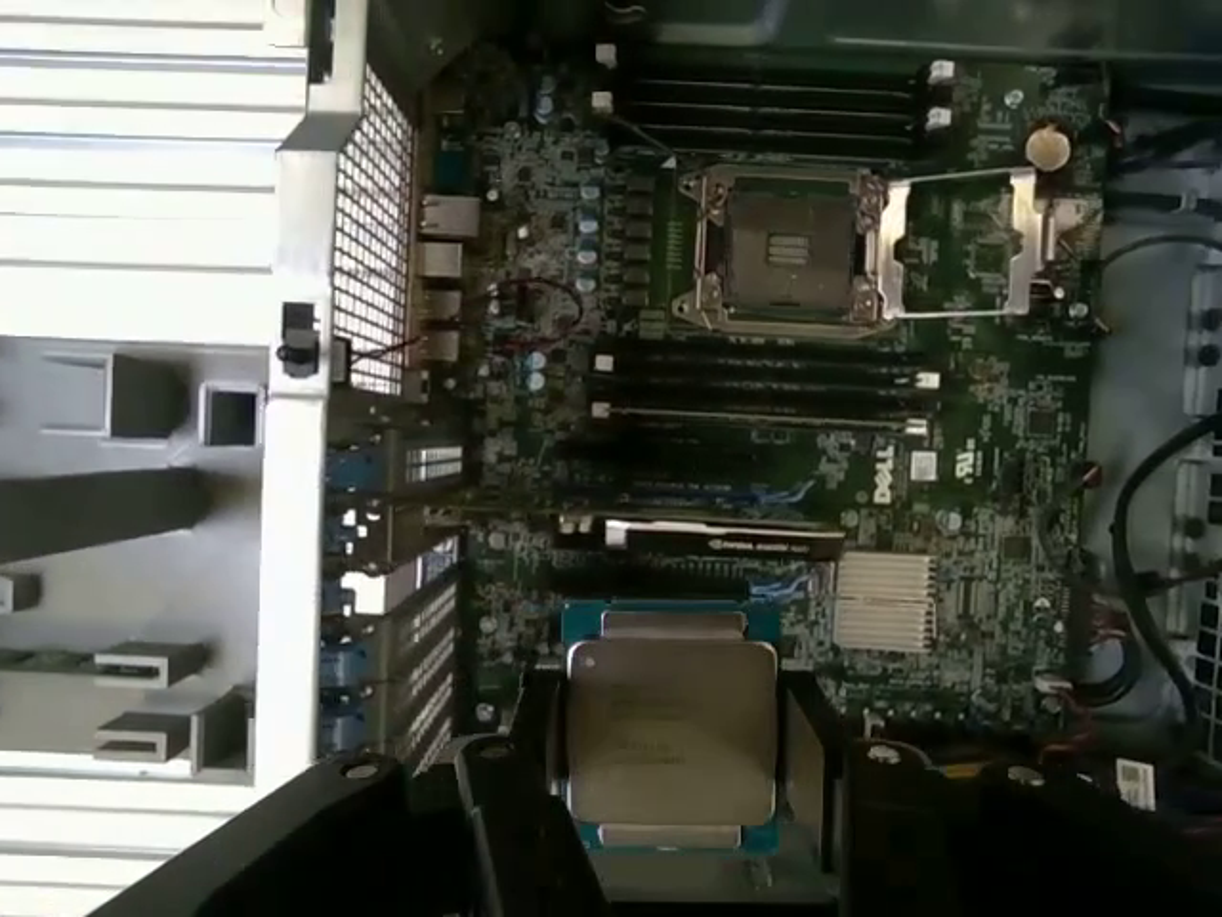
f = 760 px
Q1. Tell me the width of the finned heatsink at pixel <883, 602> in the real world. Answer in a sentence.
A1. The finned heatsink at pixel <883, 602> has a width of 4.5 cm.

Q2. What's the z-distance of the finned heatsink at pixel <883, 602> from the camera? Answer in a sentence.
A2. The finned heatsink at pixel <883, 602> is at a depth of 34.6 cm.

